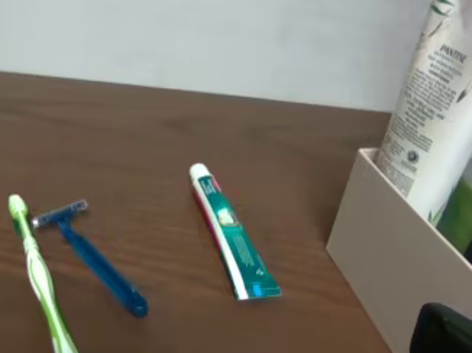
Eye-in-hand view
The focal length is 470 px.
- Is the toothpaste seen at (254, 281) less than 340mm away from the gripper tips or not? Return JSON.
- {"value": true}
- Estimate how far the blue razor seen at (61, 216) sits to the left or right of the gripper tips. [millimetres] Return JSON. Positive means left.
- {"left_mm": 93}
